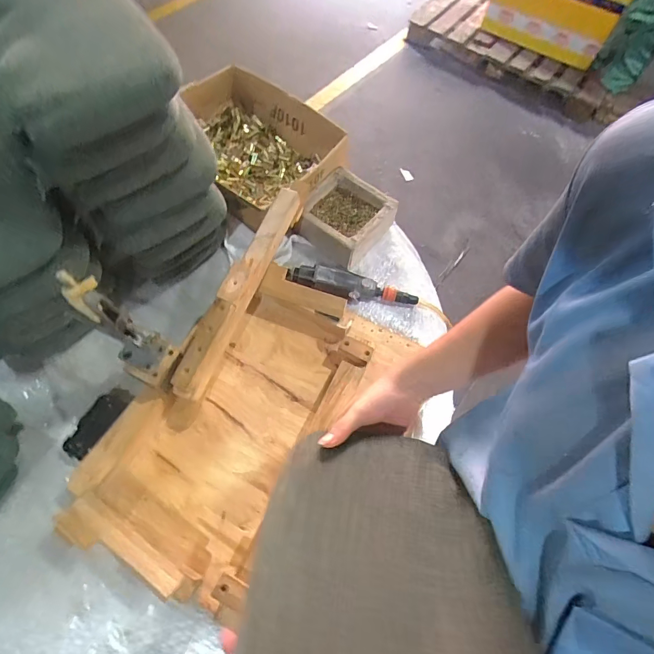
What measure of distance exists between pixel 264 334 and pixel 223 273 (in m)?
0.20

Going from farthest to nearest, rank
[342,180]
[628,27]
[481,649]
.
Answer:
[628,27] → [342,180] → [481,649]

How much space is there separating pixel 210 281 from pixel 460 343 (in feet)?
1.92

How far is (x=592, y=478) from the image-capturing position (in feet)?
0.73

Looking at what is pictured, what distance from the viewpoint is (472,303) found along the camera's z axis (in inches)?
67.88

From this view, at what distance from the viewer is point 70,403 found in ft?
2.38

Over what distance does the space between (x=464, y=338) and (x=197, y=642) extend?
0.57 m

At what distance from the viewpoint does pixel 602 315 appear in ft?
0.75

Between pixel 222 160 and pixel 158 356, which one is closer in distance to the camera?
pixel 158 356

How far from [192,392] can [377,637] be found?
442 mm

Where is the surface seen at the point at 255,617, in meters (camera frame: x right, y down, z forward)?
(-0.058, 0.235, 0.330)

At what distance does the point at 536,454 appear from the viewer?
26.5cm

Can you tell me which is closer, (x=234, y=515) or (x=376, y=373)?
(x=234, y=515)

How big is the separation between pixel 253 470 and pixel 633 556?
1.840ft

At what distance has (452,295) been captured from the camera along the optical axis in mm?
1722

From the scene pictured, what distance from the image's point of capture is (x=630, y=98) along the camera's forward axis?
1.86m

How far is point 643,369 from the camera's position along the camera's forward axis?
0.18 meters

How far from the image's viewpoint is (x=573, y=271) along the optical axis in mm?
260

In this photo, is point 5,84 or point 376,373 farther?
point 376,373

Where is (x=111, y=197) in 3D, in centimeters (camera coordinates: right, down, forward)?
(-32.0, -19.2, 60.5)

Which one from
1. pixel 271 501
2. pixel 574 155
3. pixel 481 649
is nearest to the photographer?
pixel 481 649

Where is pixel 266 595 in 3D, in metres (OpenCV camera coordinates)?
(-0.051, 0.226, 0.344)

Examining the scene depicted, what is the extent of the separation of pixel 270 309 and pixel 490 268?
1.26m
